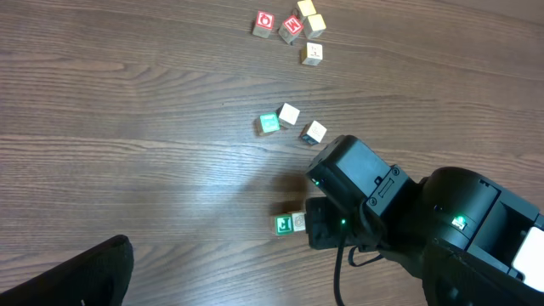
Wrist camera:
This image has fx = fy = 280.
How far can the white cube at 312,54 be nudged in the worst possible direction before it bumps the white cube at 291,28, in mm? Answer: 22
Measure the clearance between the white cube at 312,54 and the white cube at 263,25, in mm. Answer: 67
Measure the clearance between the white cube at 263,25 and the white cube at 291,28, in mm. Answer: 16
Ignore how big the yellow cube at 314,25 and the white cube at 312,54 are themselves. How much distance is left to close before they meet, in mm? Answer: 27
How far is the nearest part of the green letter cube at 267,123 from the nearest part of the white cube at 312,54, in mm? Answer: 129
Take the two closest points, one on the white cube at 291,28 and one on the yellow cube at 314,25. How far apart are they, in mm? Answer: 16
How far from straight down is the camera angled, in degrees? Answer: 19
